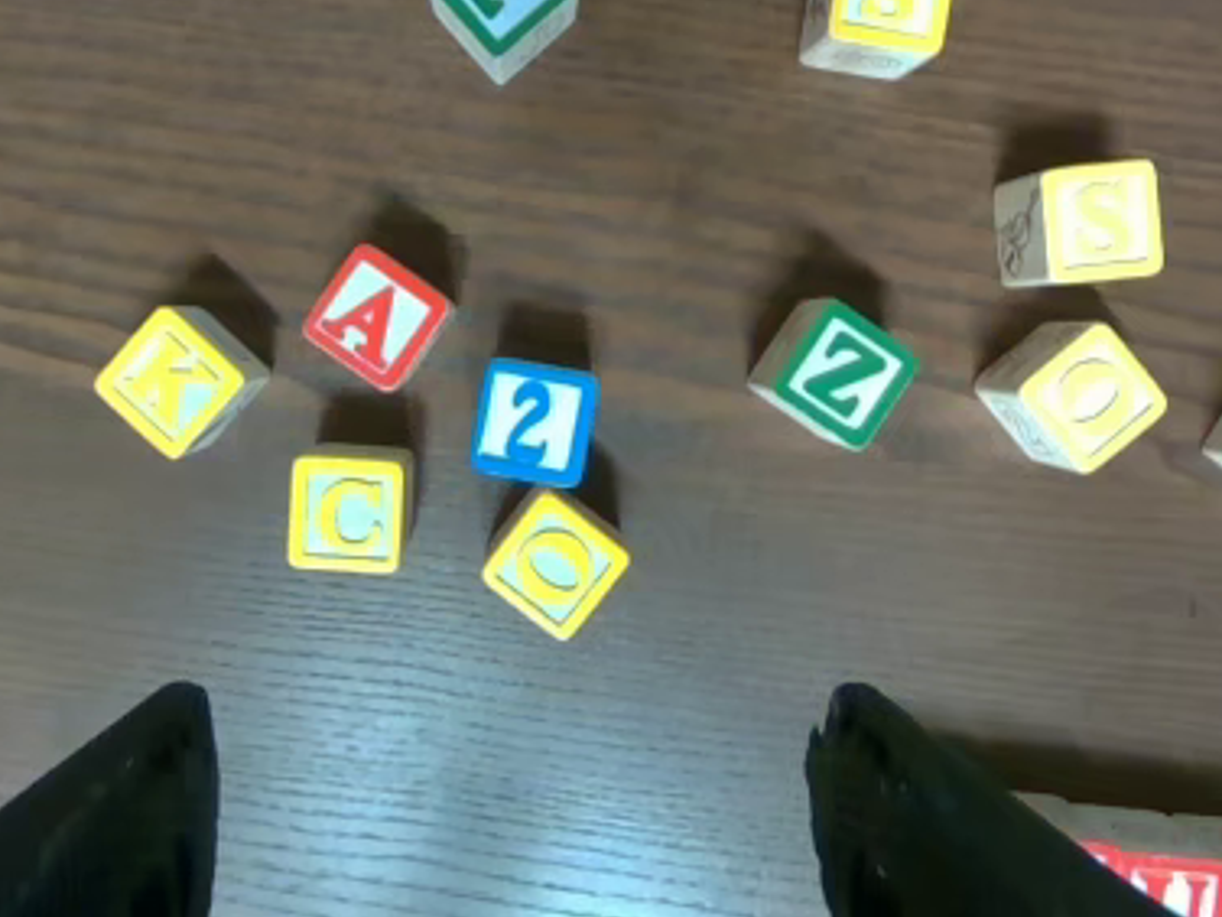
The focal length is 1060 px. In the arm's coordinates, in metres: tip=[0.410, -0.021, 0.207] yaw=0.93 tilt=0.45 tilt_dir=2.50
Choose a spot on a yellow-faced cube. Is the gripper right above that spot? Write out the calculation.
Yellow-faced cube: pixel (557, 560)
Going straight down, the gripper lands at: (501, 482)
Offset right in the image ≈ 0.015 m
Offset up in the image ≈ -0.018 m
Image right, in the arm's axes = (cos(yaw), sin(yaw)) = (cos(0.93), sin(0.93)) = (0.598, 0.802)
Image up, in the arm's axes = (-sin(yaw), cos(yaw)) = (-0.802, 0.598)
Move = offset right × image right + offset up × image up = 0.015 × (0.598, 0.802) + (-0.018) × (-0.802, 0.598) = (0.023, 0.001) m
Goal = tip + move = (0.410, -0.021) + (0.023, 0.001) = (0.433, -0.020) m
Length of the move = √(0.023² + 0.001²) = 0.023 m
Lined up (within 0.02 m)? 0.023 ≥ 0.02, so no
